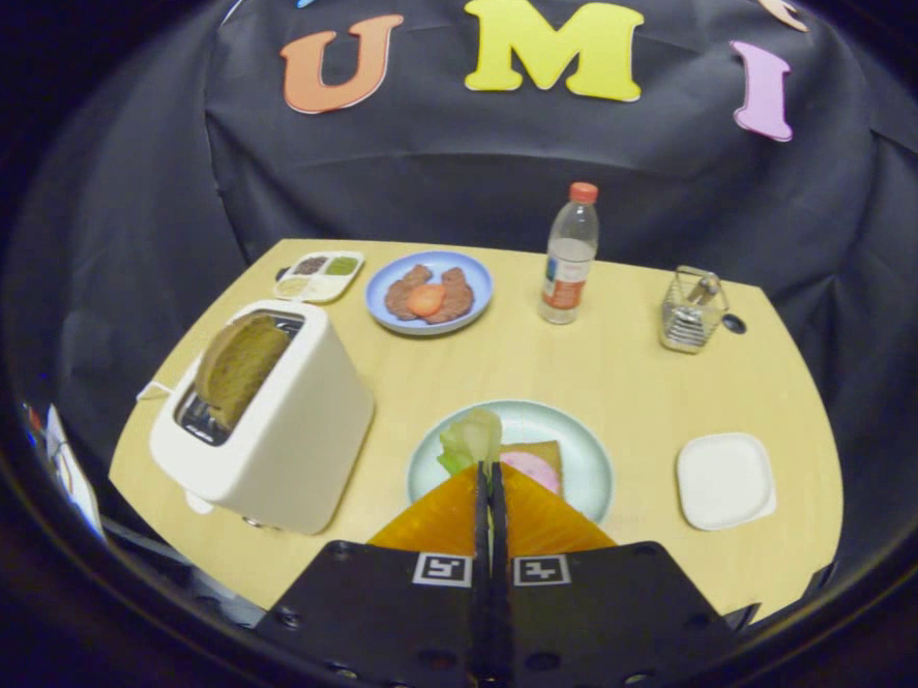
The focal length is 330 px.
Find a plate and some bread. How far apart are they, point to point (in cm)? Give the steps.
Plate: at (441, 260), depth ≈ 58.3 cm
Bread: at (247, 348), depth ≈ 18.9 cm
Gap across the image ≈ 16.7 cm
Depth gap = 58.3 - 18.9 = 39.4 cm
Distance = √(gap across the image² + depth gap²) = √(16.7² + 39.4²) = 42.8 cm
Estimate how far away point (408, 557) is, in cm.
6.1
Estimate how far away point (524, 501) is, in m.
0.10
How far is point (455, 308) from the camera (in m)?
0.48
